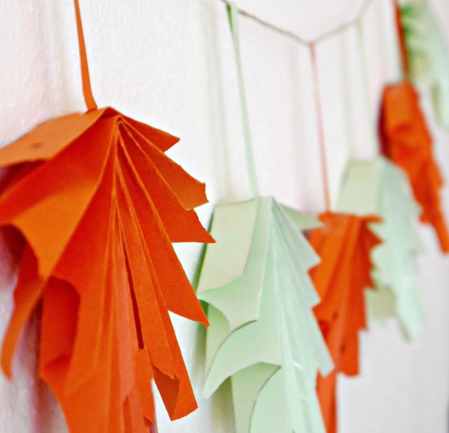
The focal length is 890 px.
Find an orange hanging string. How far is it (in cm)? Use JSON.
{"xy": [320, 128], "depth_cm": 69.9}
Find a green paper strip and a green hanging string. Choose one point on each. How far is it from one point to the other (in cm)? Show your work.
Green paper strip: pixel (243, 98), depth: about 58.6 cm
Green hanging string: pixel (366, 87), depth: about 77.9 cm
Gap in the image plane: about 11.8 cm
Depth gap = 77.9 - 58.6 = 19.3 cm
Total distance = sqrt(gap in the image plane^2 + depth gap^2) = sqrt(11.8^2 + 19.3^2) = 22.6 cm
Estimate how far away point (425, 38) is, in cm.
88.7
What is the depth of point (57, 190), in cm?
44.6
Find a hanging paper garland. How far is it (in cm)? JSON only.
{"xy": [393, 229], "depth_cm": 75.7}
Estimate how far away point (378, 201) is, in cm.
72.8
